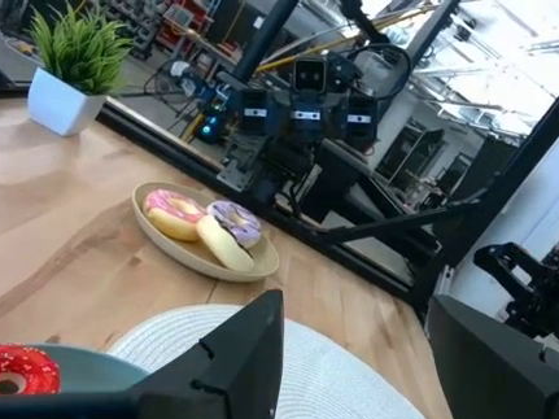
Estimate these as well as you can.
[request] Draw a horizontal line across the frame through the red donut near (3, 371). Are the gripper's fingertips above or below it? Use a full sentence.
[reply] In the frame, the gripper's fingertips are above the red donut near (3, 371).
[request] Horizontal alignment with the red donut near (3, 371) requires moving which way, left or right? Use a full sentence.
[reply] For alignment with the red donut near (3, 371), the direction of travel is left.
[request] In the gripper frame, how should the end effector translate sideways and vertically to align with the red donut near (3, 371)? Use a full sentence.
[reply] To line the gripper up with the red donut near (3, 371) in its own frame, it should move 0.172 m left and 0.080 m down.
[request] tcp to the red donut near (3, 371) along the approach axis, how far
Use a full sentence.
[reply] Counting only the direction the gripper points, the red donut near (3, 371) is ahead of the jaw tips by 0.076 m.
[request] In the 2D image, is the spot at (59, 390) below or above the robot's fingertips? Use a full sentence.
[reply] The spot at (59, 390) appears below the robot's fingertips in the 2D image.
